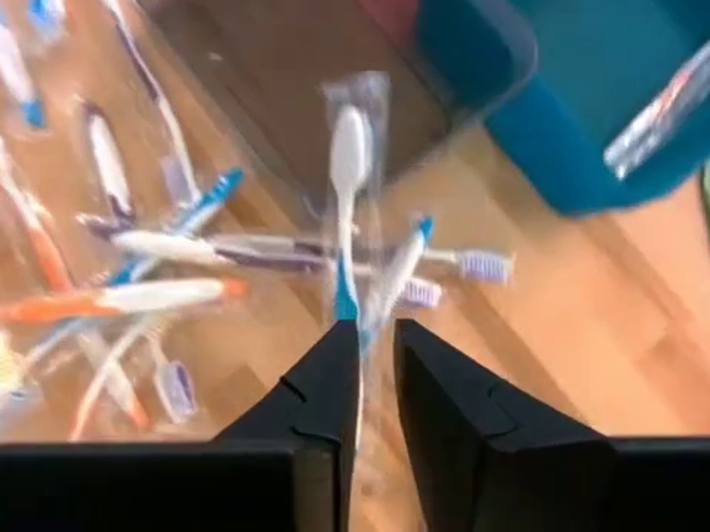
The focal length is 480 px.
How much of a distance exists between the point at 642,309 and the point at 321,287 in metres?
0.20

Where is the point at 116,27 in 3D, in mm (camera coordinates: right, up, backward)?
(-140, 140, -276)

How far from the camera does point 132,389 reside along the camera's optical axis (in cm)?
23.9

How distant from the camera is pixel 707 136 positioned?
27.7 centimetres

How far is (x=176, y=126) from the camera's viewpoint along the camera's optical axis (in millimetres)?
270

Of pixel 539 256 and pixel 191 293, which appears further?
pixel 539 256

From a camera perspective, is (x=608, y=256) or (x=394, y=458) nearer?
(x=394, y=458)

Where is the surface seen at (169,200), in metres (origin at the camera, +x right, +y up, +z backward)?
(-0.101, 0.036, -0.258)

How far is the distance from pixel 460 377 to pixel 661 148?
0.31m

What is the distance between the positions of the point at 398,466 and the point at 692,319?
20.6 centimetres

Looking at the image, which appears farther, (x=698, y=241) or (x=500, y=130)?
(x=698, y=241)

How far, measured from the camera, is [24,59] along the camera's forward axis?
26.4 cm

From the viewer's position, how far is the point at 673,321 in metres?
0.30

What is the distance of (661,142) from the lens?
31.4 cm

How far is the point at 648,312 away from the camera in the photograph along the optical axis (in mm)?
301

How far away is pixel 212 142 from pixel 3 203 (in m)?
0.11

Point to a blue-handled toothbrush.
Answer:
[346,192]

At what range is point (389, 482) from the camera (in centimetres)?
25.8
